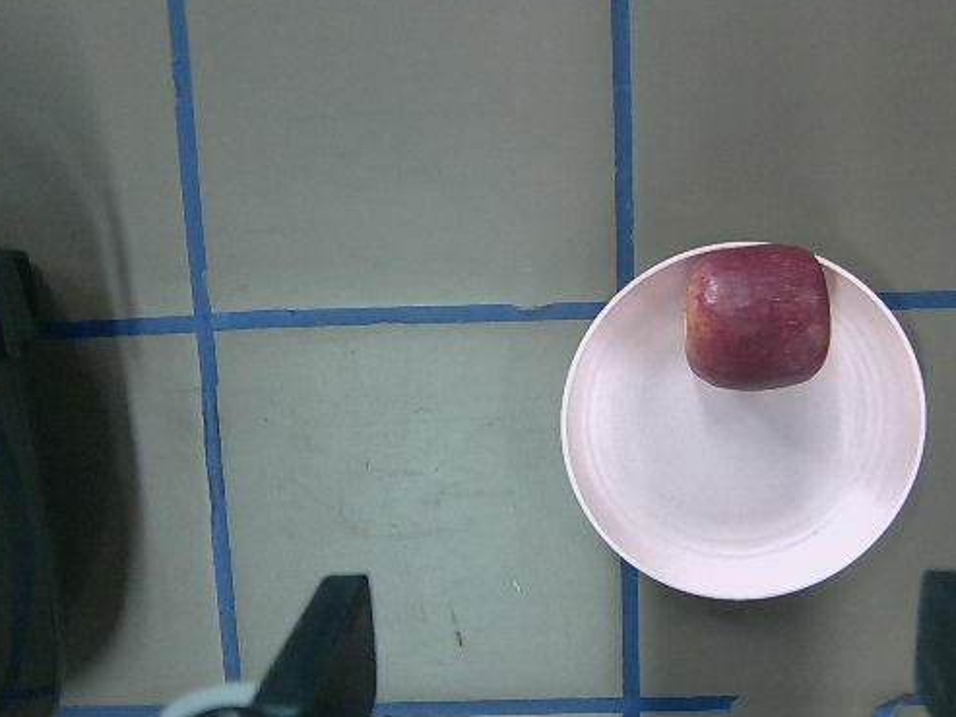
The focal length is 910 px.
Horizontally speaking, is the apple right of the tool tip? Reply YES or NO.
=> YES.
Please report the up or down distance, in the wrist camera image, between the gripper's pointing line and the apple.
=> About 1.8 centimeters up.
